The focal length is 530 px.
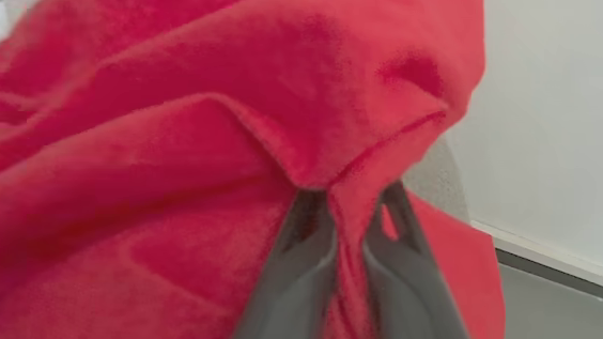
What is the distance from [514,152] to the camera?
0.464m

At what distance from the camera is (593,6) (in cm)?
34.3

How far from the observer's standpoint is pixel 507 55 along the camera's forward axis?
0.387m

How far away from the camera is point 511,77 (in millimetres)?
401

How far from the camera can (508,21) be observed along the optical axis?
36.6cm

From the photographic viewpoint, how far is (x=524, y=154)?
464mm
